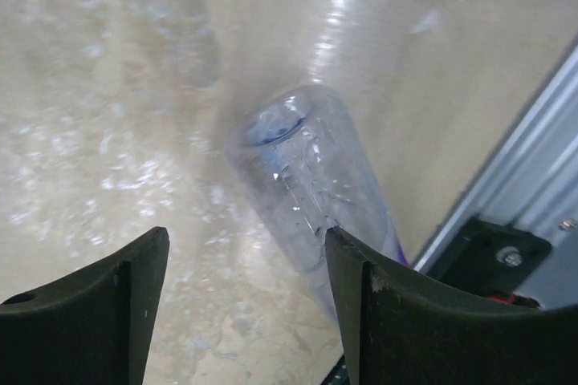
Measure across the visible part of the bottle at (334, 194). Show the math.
Real size ≈ 6.8 cm
Edges: (269, 232), (373, 173)
Size in the image = √((373 - 269)² + (232 - 173)²) = 120 px
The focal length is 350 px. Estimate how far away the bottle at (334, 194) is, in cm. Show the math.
Depth = focal length · real size / size in the image = 350 · 6.8 / 120 = 19.8 cm
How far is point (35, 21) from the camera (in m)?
0.138
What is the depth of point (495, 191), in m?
0.209
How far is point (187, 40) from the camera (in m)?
0.149
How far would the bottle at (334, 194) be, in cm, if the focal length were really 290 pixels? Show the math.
Depth = focal length · real size / size in the image = 290 · 6.8 / 120 = 16.4 cm
